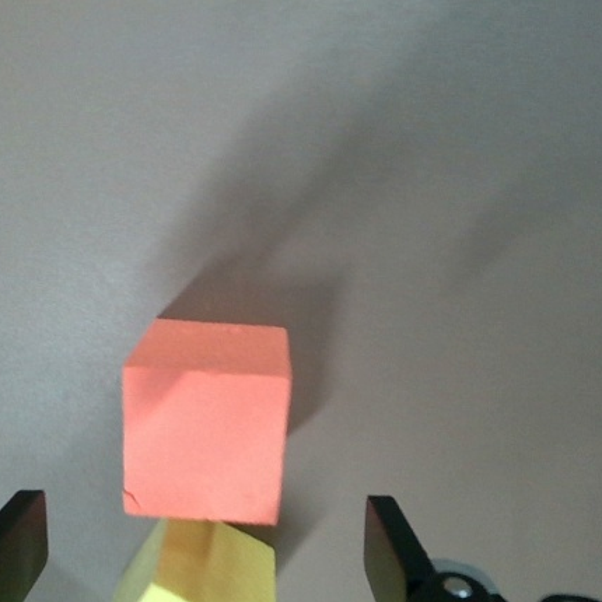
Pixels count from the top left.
distance from fingertips to the yellow block at x=199, y=592?
Answer:
3.3 inches away.
How much do I need to move up or down, in my own frame, to center the gripper on the loose orange block at x=207, y=422?
Answer:
0.9 inches up in the tool frame.
I need the approach-axis distance from the fingertips to the loose orange block at x=207, y=422.
Answer:
I'd say 1.3 inches.
